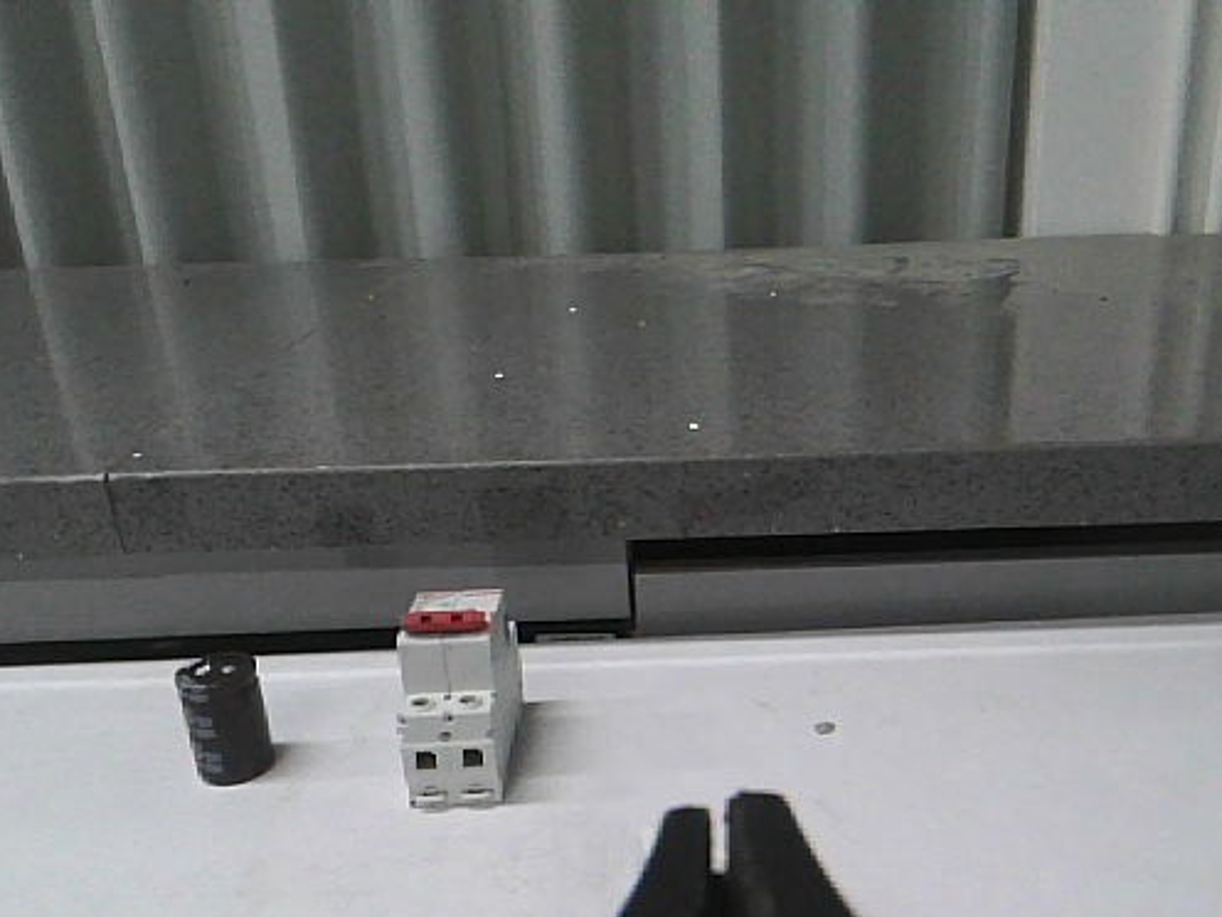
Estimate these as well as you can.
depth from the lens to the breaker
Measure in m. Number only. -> 0.453
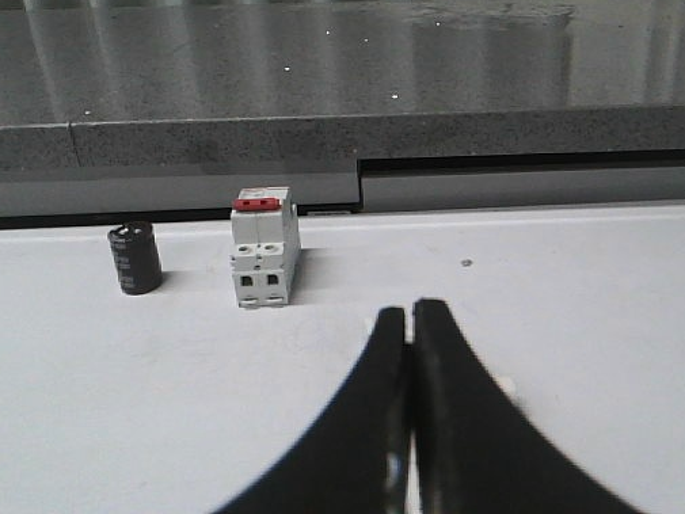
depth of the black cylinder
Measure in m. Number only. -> 0.469
